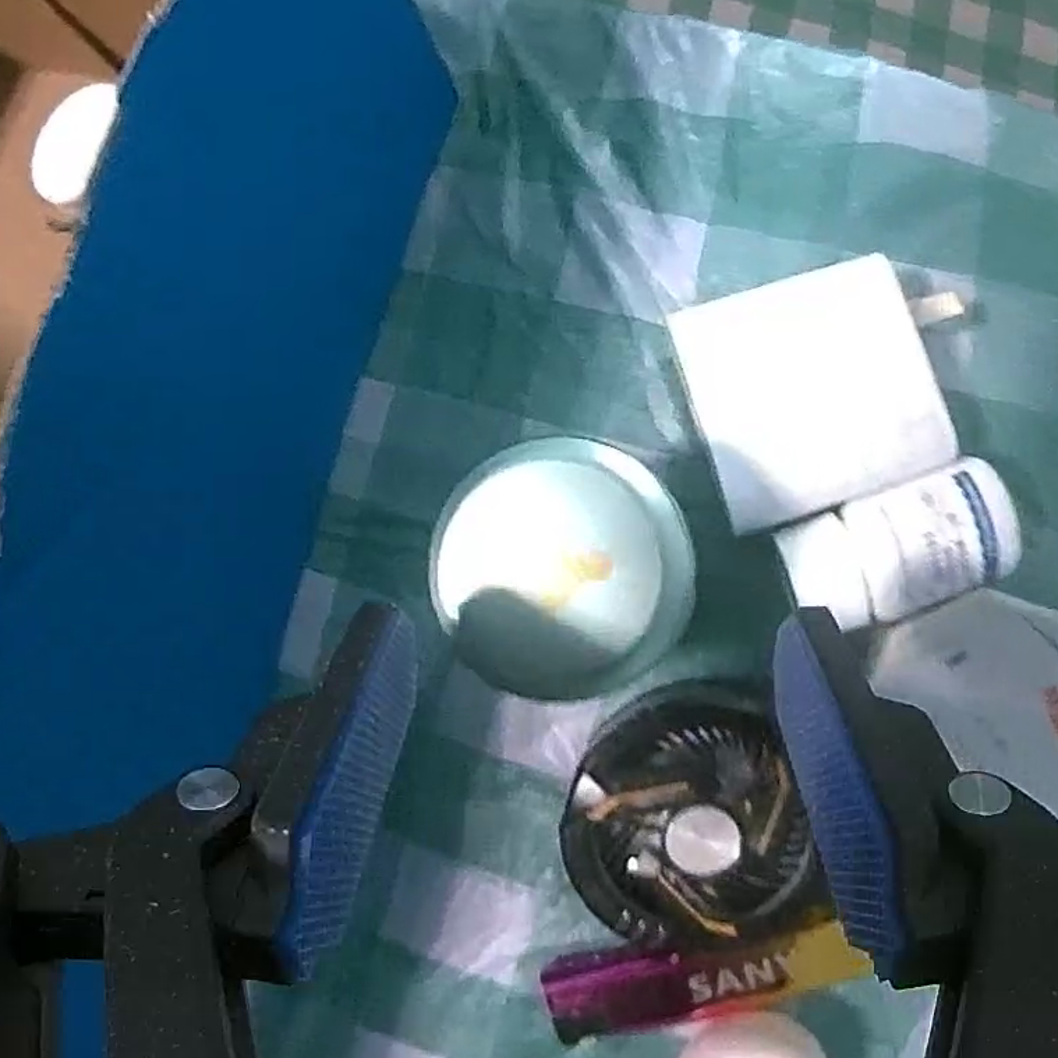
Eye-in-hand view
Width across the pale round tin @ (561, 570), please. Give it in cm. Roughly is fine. 4cm
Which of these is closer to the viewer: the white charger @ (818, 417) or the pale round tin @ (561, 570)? the pale round tin
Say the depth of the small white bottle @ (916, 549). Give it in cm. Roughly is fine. 16cm
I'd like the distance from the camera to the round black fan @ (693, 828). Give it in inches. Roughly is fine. 6in
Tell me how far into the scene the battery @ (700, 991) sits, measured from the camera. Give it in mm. 161mm
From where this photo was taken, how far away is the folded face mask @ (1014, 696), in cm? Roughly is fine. 16cm
